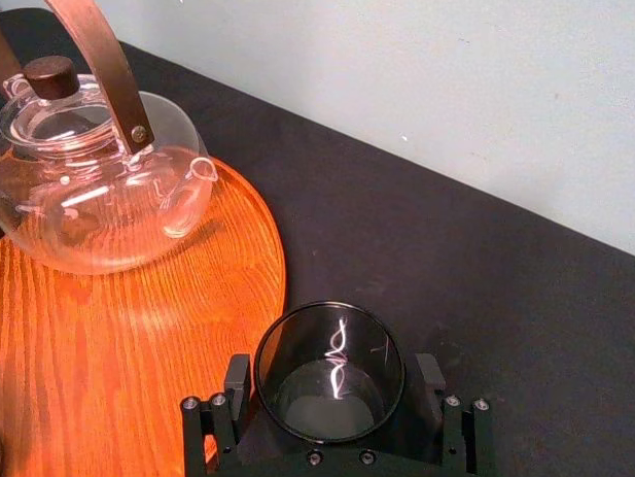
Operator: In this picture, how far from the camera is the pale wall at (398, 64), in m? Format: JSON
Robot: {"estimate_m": 0.331}
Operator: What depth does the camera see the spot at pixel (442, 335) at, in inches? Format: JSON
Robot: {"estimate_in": 9.9}
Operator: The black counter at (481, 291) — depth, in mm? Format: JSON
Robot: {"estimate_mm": 274}
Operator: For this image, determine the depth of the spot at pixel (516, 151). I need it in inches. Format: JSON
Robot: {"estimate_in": 12.3}
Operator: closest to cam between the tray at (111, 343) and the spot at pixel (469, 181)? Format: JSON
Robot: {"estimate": "tray at (111, 343)"}
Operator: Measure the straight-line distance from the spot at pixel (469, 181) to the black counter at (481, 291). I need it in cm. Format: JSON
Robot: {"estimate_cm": 11.8}
